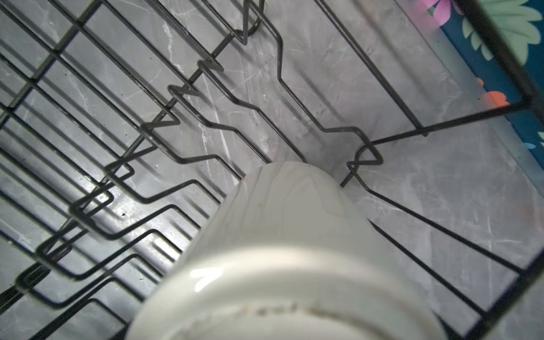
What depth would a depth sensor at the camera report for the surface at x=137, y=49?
16.0 centimetres.
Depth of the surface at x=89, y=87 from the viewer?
15.8 centimetres.
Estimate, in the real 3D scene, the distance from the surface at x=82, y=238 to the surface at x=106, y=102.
11.6 centimetres.
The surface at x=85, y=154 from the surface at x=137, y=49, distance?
9.5 centimetres.
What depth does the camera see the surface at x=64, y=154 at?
16.2 centimetres.
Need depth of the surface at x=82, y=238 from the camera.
17.2 centimetres.
